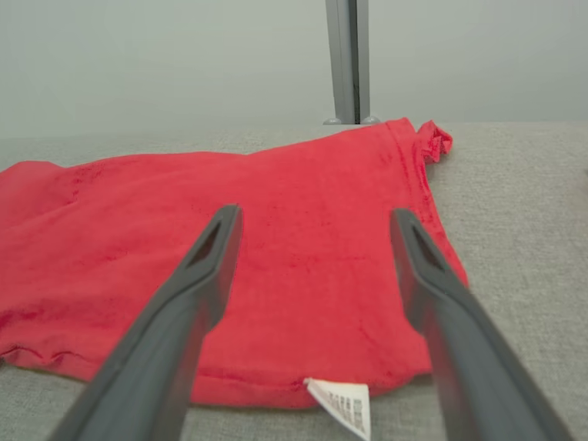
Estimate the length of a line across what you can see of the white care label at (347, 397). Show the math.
Real span ~ 1.6 cm
Edges: (333, 416), (357, 384)
Span in pixels = sqrt((357 - 333)**2 + (416 - 384)**2) = 40 px
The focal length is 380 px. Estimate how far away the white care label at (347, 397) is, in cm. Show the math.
Distance = focal length * real span / span in pixels = 380 * 1.6 / 40 = 15.2 cm
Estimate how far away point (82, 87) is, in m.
0.764
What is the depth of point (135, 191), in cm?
25.4
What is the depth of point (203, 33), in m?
0.659
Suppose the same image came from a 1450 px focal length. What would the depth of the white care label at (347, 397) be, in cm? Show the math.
Distance = focal length * real span / span in pixels = 1450 * 1.6 / 40 = 58.0 cm
